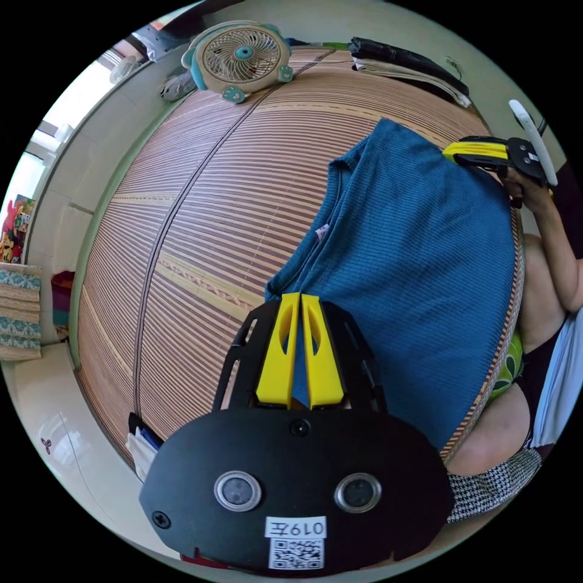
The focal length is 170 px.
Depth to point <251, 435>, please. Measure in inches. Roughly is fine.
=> 2 in
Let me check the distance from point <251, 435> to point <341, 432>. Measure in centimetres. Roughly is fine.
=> 3 cm
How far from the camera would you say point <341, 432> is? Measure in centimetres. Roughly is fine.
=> 5 cm
